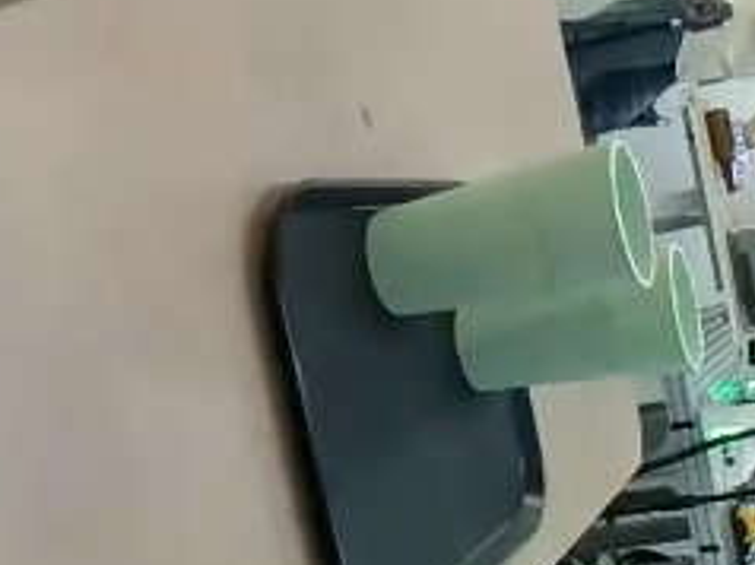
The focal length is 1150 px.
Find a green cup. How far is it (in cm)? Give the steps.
Location: (559, 226)
Opposite edges: (500, 174), (516, 300)
Apparent span = sqrt((516 - 500)**2 + (300 - 174)**2) = 127 px
Actual span ~ 7.3 cm
Depth = focal length * actual span / apparent span = 1150 * 7.3 / 127 = 66.1 cm
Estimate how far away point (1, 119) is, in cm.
38.4
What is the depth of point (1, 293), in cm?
37.5
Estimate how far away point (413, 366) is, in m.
0.71
